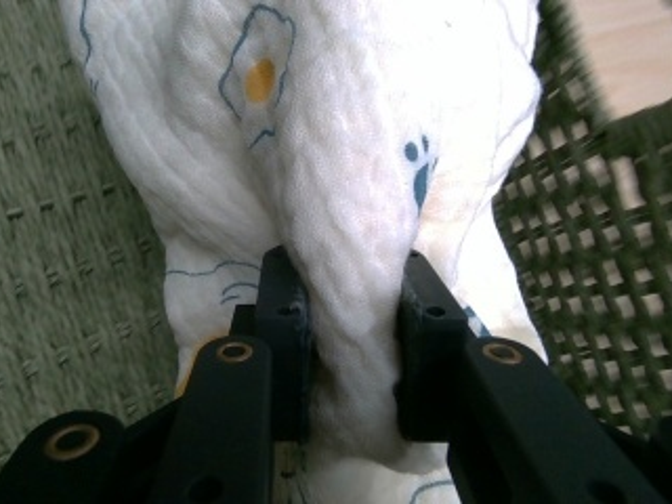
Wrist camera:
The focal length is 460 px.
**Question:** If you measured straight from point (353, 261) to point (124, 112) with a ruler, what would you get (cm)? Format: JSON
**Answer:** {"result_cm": 6.0}

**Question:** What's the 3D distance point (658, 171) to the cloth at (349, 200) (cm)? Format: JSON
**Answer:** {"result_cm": 12.6}

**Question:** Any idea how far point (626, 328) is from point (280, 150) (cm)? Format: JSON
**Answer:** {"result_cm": 16.7}

